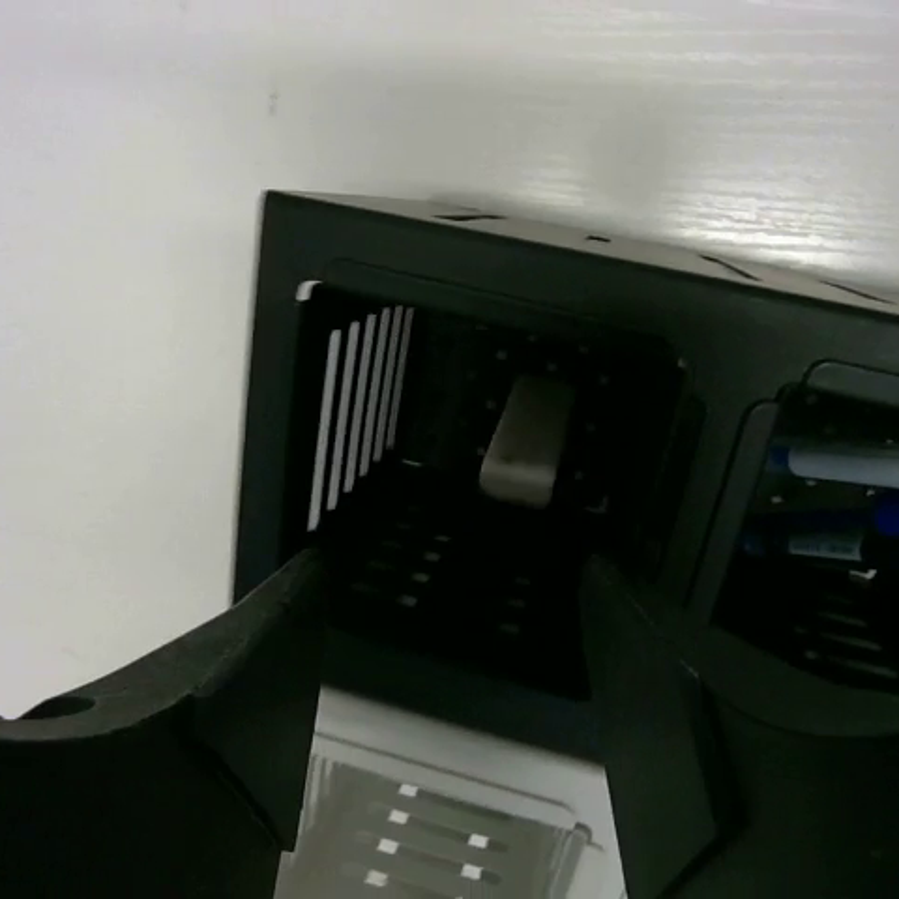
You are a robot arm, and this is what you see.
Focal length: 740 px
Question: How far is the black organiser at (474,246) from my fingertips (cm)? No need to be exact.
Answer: 6

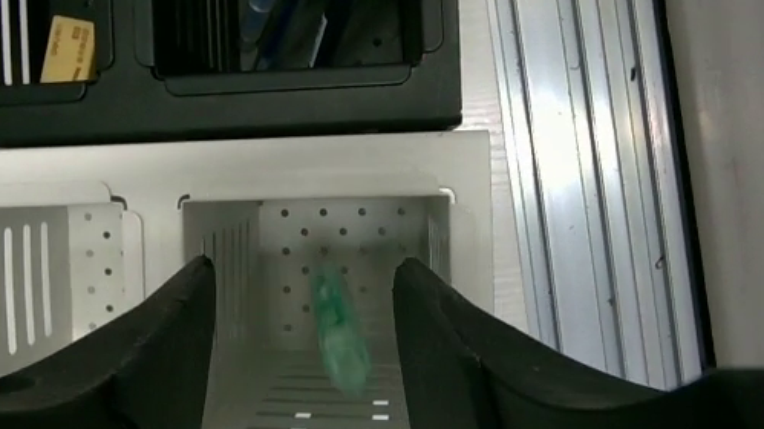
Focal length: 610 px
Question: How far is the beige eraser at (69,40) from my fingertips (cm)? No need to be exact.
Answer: 18

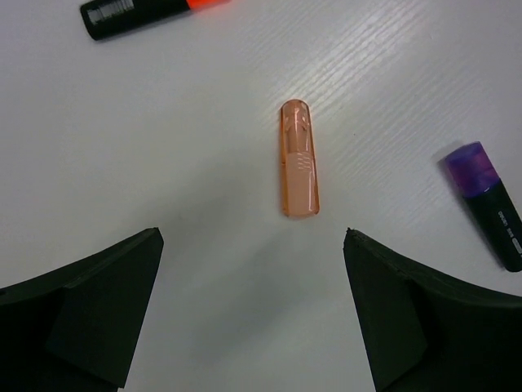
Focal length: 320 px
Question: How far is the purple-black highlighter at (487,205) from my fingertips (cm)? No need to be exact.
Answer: 19

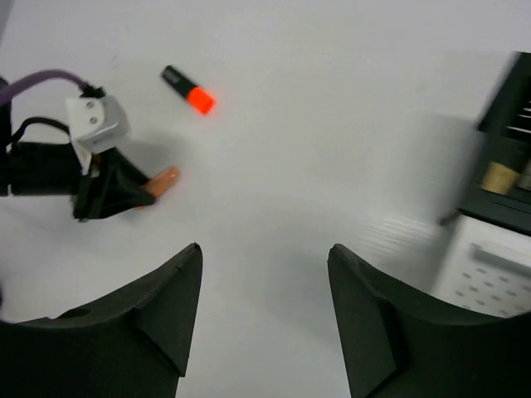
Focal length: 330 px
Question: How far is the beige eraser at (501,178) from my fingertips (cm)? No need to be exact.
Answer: 24

